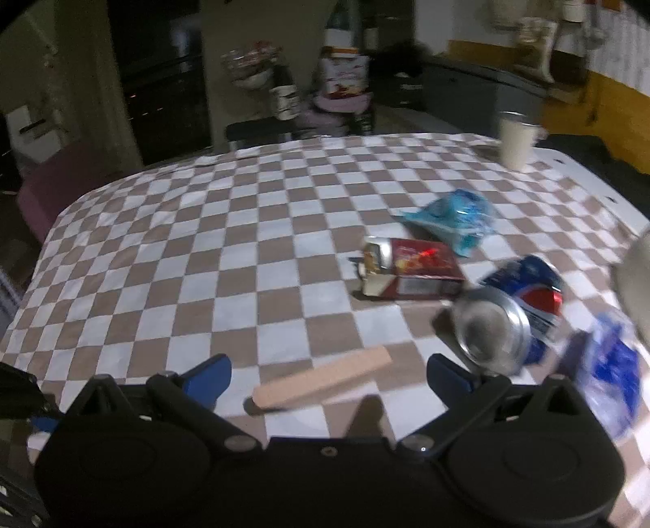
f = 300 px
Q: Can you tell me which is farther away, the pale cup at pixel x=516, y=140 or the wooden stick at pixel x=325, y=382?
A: That would be the pale cup.
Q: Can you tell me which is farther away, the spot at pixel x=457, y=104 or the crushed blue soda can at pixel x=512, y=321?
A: That would be the spot at pixel x=457, y=104.
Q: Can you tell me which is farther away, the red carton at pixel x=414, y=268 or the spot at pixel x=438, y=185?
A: That would be the spot at pixel x=438, y=185.
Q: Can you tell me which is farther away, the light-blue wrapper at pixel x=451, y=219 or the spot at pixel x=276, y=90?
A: That would be the spot at pixel x=276, y=90.
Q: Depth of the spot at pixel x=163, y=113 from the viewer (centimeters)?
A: Depth: 201.9 cm.
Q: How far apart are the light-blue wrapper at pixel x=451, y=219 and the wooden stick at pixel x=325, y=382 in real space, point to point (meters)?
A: Around 0.196 m, point to point.
